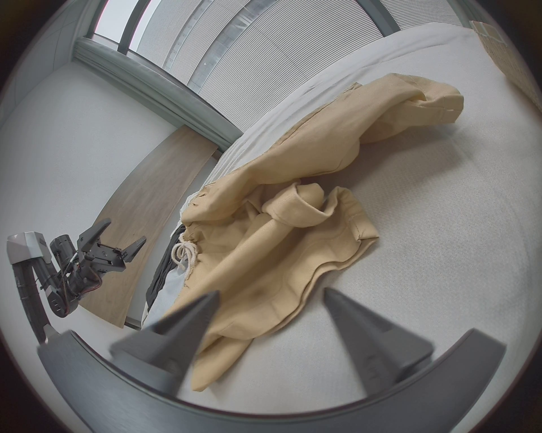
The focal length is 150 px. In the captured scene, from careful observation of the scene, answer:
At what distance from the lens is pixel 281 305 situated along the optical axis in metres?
0.10

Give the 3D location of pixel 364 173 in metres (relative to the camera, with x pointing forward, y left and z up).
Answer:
(0.112, -0.082, 0.039)

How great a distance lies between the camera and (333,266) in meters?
0.09

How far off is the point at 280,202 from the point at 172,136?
4.429ft

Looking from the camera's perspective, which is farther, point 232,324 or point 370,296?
point 232,324

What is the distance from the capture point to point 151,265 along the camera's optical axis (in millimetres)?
671

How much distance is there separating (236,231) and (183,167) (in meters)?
1.06

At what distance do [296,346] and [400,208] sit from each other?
4.65 inches

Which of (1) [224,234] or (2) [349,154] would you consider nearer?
(2) [349,154]

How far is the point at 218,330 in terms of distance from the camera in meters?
0.10

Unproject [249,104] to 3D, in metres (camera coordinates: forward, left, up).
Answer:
(0.980, 0.162, 0.895)

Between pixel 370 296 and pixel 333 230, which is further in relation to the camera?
pixel 333 230

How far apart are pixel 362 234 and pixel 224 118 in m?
1.31

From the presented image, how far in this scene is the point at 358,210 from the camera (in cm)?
9.7

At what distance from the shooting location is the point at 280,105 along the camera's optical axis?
655mm

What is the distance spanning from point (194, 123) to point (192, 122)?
0.01 meters

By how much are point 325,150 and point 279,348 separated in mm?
144

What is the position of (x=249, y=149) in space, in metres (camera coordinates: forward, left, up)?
(0.498, 0.074, 0.244)

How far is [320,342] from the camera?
0.238ft

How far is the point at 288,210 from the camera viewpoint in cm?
9.1

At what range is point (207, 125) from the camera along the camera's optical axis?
41.25 inches

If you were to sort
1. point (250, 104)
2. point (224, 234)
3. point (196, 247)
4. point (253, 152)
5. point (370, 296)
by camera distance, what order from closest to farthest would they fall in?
point (370, 296), point (224, 234), point (196, 247), point (253, 152), point (250, 104)

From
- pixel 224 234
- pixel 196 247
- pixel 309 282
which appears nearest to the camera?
pixel 309 282
